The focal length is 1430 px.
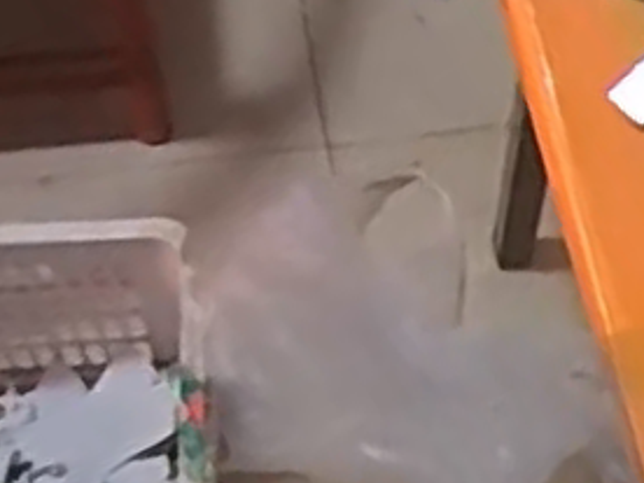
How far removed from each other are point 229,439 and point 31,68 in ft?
1.150

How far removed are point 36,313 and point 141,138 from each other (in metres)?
0.251

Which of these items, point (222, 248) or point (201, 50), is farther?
point (201, 50)

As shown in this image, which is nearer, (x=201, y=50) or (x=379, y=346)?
(x=379, y=346)

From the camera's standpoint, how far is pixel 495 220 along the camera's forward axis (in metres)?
1.205

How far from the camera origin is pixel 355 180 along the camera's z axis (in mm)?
1245

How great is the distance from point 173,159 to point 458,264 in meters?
0.270

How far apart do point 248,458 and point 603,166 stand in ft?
2.354

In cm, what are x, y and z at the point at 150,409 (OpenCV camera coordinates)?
(-12.5, 12.4, 108.4)

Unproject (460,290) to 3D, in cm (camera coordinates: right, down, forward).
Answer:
(11.6, 4.1, 119.4)

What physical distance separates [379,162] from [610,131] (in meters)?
0.859

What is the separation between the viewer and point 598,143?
39.9cm

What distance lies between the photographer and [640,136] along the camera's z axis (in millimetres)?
399

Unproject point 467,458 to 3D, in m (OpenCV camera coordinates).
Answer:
(0.104, 0.154, 1.023)

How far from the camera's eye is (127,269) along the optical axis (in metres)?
1.003

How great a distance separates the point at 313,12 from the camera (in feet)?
4.539

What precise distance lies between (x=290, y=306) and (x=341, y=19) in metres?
0.353

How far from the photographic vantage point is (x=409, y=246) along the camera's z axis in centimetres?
122.4

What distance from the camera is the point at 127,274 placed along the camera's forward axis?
101.1 centimetres

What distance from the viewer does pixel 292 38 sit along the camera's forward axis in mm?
1411
